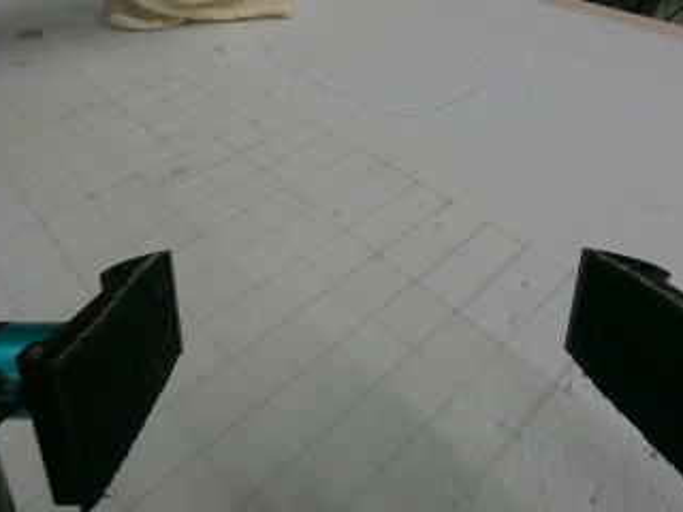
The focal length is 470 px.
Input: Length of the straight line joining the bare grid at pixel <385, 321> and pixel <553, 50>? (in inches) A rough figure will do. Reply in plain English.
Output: The distance from the bare grid at pixel <385, 321> to pixel <553, 50> is 10 inches.
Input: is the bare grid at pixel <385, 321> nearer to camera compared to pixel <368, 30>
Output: yes
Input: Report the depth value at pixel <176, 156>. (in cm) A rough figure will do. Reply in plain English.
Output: In this image, the depth of pixel <176, 156> is roughly 23 centimeters.
